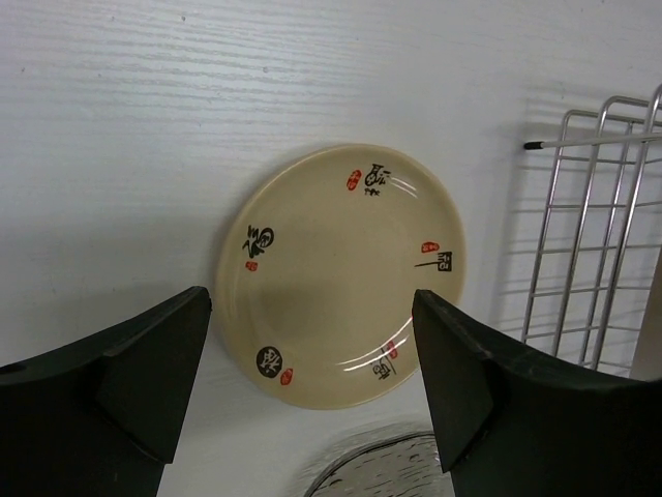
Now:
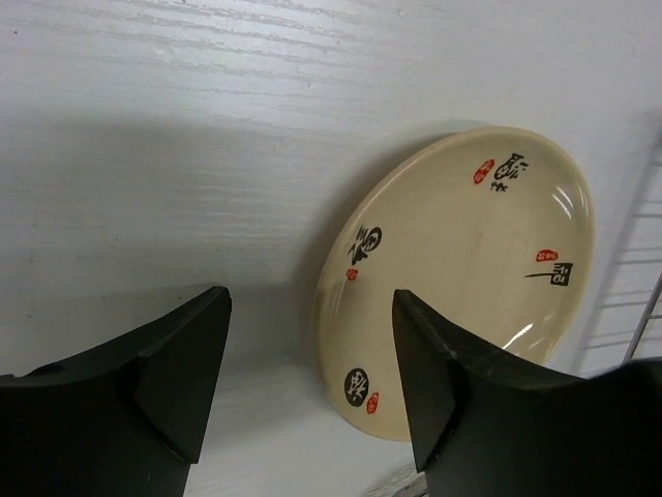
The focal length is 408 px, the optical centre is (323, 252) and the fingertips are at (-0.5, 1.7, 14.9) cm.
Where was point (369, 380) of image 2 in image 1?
[283, 357]
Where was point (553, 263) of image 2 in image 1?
[437, 253]
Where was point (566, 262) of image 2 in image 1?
[446, 251]
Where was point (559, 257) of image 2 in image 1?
[440, 247]
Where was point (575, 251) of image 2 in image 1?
[450, 241]
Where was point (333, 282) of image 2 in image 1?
[233, 272]
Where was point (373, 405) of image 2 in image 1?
[288, 378]
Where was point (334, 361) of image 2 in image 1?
[243, 339]
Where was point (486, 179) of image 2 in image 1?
[359, 186]
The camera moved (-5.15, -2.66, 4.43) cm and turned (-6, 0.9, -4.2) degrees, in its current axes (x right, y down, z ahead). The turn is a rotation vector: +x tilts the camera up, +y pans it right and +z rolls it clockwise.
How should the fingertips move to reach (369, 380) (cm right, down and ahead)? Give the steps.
Match in image 1: (283, 357)
Lens distortion: small
With the camera's turn undone = (283, 357) rotated by (6, -0.9, 4.2) degrees = (272, 309)
Parallax in x = 272 − 369 = -97 px
Pixels from centre = 272 − 323 = -51 px
Depth = (focal length × move right − pixels from centre × move ahead) / parallax = (408 × (-5.15) − (-51) × 4.43) / (-97) = (-2101.2 − (-225.93)) / (-97) = -1875.27 / (-97) = 19.3 cm
Right of the camera = (x − centre x) × depth / focal length = (369 − 323) × 19.3 / 408 = 2.2 cm
Down from the camera = (y − centre y) × depth / focal length = (380 − 252) × 19.3 / 408 = 6.1 cm
From the fingertips = (right, down, depth) − fingertips = (2.2, 6.1, 19.3) − (-0.5, 1.7, 14.9) = (2.7, 4.4, 4.4) cm
Is that point where the fingertips would close? no
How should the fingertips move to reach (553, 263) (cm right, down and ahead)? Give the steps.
Match in image 1: (437, 253)
Lens distortion: small
With the camera's turn undone = (437, 253) rotated by (6, -0.9, 4.2) degrees = (432, 218)
Parallax in x = 432 − 553 = -121 px
Pixels from centre = 432 − 323 = 109 px
Depth = (focal length × move right − pixels from centre × move ahead) / parallax = (408 × (-5.15) − 109 × 4.43) / (-121) = (-2101.2 − 482.87) / (-121) = -2584.07 / (-121) = 21.4 cm
Right of the camera ≈ 12.3 cm
Down from the camera ≈ 0.6 cm
From the fingertips = (right, down, depth) − fingertips = (12.3, 0.6, 21.4) − (-0.5, 1.7, 14.9) = (12.8, -1.1, 6.5) cm
Is that point where the fingertips would close? no
